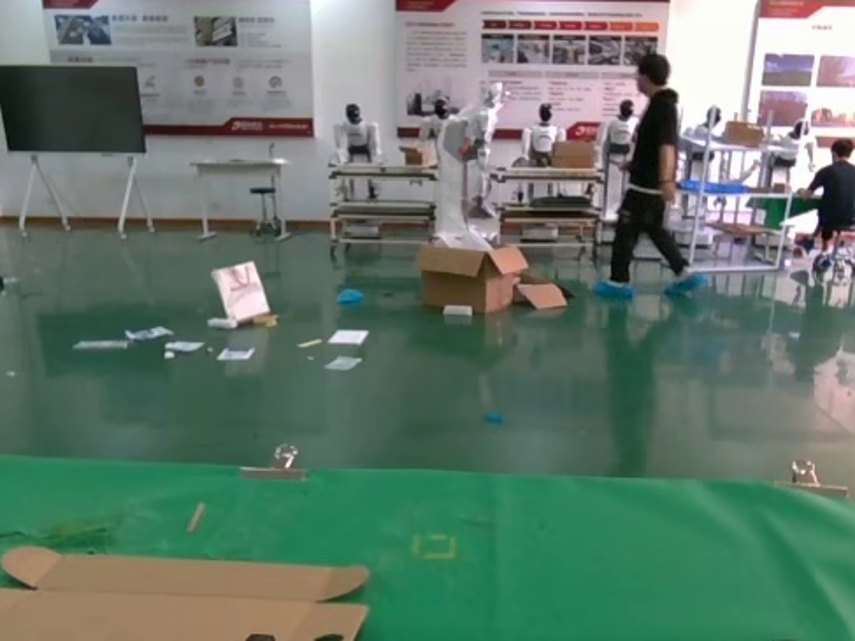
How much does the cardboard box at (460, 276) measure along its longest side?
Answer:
It's 0.64 m long.
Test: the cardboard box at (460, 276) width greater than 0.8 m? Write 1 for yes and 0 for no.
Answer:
0
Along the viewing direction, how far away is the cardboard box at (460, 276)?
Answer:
Looks like 4.63 m.
